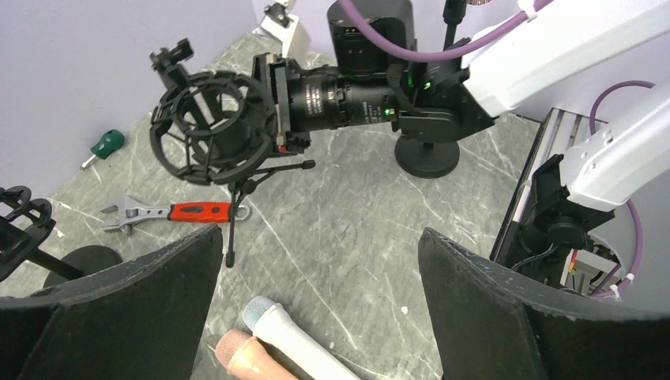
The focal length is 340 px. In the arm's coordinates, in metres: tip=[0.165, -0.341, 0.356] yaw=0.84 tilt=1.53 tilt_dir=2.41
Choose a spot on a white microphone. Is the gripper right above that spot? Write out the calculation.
White microphone: pixel (269, 321)
Where the gripper would land: (345, 370)
Gap right in the picture ≈ -0.092 m
Gap up in the picture ≈ 0.047 m
Picture right, in the arm's axes = (cos(yaw), sin(yaw)) = (cos(0.84), sin(0.84)) = (0.667, 0.745)
Picture up, in the arm's axes = (-sin(yaw), cos(yaw)) = (-0.745, 0.667)
Move = gap right × picture right + gap up × picture up = -0.092 × (0.667, 0.745) + 0.047 × (-0.745, 0.667) = (-0.096, -0.037) m
Target = tip + move = (0.165, -0.341) + (-0.096, -0.037) = (0.069, -0.378) m
Length of the move = √((-0.096)² + (-0.037)²) = 0.103 m
Lined up (within 0.02 m)? 0.103 ≥ 0.02, so no
